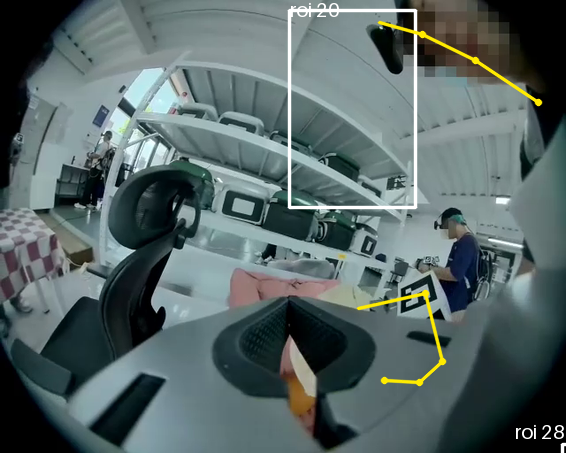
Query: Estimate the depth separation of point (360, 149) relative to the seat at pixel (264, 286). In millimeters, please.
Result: 362
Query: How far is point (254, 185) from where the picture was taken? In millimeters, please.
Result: 766
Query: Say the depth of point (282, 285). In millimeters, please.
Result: 564
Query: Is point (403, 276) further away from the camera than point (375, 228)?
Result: yes
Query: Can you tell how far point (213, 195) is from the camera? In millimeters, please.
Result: 761
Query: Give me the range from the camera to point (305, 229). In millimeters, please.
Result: 722
